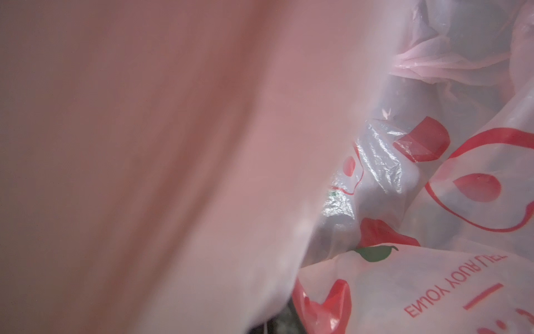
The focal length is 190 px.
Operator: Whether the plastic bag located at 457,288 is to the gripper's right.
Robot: Yes.
